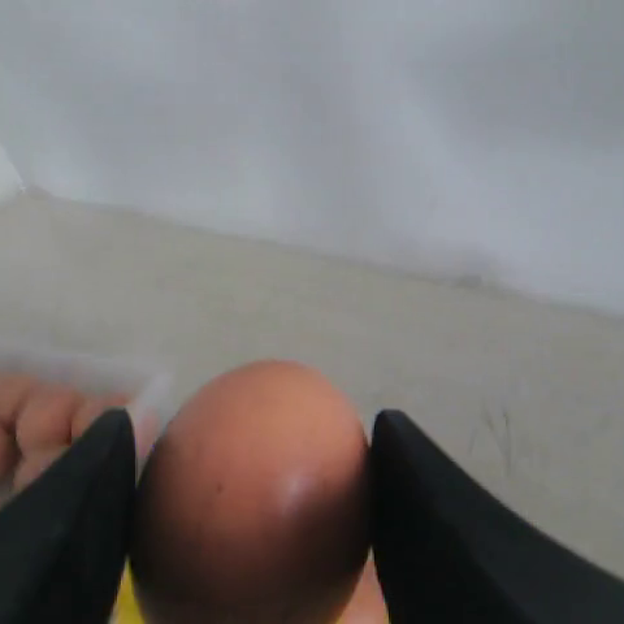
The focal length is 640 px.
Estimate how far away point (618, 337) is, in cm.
35.8
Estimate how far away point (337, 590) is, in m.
0.103
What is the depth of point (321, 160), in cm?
46.4
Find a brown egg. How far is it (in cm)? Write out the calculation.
Position in the image: (251, 510)
Edges: (139, 492), (367, 492)
Apparent span = 367 − 139 = 228 px
Physical span ≈ 3.8 cm
Depth = focal length × physical span / apparent span = 640 × 3.8 / 228 = 10.7 cm
